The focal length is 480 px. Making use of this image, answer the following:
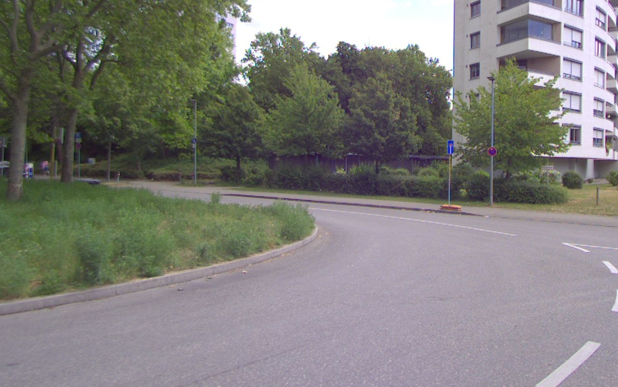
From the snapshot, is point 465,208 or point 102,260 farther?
point 465,208

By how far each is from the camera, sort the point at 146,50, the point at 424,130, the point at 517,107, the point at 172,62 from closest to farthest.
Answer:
the point at 146,50 < the point at 172,62 < the point at 517,107 < the point at 424,130

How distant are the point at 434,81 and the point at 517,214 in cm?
6233

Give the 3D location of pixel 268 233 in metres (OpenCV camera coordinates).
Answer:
(-0.76, 0.73, 9.52)

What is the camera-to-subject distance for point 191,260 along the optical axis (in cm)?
761

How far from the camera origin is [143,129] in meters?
41.0

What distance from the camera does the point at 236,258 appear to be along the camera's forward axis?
820 cm

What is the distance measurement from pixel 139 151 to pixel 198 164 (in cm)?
581

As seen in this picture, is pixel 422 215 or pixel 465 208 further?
pixel 465 208

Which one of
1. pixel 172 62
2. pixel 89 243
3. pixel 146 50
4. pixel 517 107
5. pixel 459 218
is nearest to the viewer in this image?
pixel 89 243

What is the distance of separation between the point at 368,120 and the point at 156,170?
21123 mm

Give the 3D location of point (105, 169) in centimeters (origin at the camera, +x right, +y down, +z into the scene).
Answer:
(-1791, -212, 4528)

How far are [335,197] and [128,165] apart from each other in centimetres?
2733

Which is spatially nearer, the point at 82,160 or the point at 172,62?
the point at 172,62

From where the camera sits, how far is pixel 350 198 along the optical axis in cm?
2428

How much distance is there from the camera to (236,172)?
39062 millimetres

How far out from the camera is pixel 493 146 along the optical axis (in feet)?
70.9

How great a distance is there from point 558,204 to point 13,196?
812 inches

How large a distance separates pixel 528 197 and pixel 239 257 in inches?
743

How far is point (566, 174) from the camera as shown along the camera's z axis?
3469cm

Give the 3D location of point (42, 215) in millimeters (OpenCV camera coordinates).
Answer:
(-5420, 418, 10638)

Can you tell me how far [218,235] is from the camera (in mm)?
8809

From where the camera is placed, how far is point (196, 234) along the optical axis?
31.1 feet
